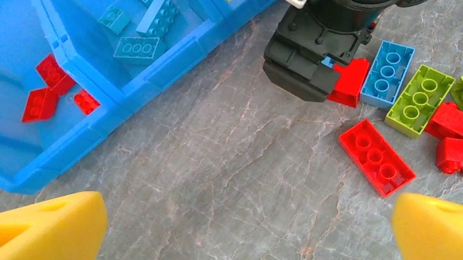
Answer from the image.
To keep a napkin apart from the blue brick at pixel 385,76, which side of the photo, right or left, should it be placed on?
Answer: Left
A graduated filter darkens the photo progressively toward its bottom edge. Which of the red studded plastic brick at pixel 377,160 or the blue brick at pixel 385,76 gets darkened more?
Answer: The red studded plastic brick
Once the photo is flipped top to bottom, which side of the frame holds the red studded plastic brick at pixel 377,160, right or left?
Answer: Right
